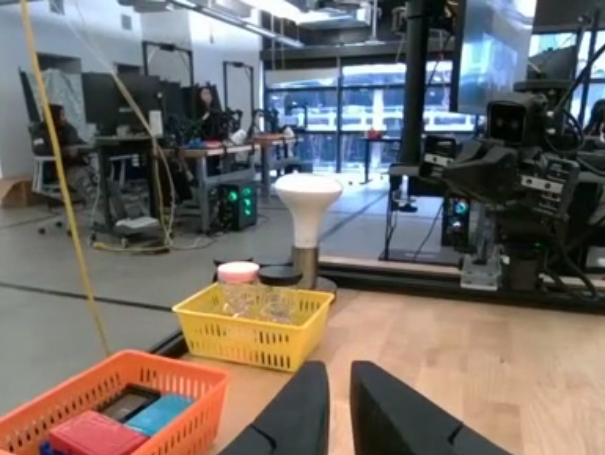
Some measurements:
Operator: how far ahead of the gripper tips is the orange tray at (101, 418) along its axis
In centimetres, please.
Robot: 21 centimetres
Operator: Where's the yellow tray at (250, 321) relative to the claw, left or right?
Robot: Left
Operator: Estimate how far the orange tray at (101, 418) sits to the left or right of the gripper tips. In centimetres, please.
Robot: Left by 14 centimetres
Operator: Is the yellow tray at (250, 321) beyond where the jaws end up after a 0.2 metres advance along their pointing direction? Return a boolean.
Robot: True
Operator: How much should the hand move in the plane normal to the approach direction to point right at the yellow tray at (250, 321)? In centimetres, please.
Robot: Left by 5 centimetres, down by 15 centimetres
